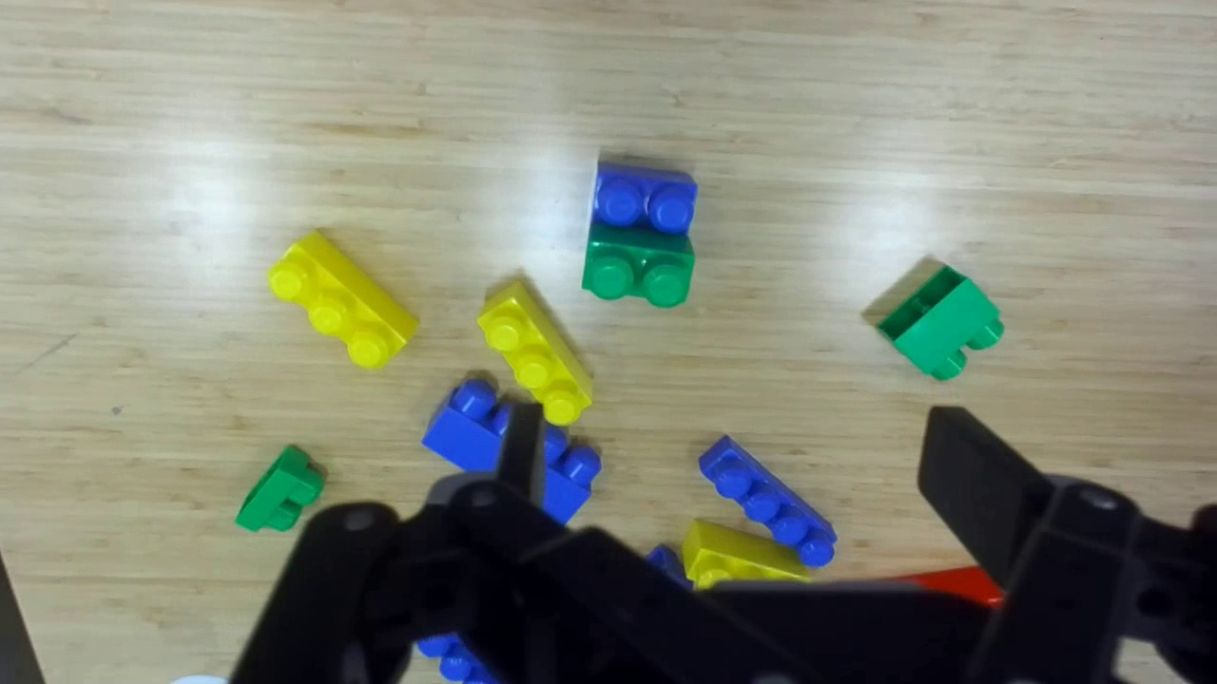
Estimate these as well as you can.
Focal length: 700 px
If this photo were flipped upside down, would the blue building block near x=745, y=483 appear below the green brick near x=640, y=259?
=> no
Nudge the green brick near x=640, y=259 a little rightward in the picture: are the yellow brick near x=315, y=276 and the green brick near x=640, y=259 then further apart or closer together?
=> further apart
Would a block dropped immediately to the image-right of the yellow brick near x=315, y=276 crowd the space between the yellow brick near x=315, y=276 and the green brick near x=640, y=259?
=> yes
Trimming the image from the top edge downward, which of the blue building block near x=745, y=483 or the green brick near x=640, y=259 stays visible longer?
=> the blue building block
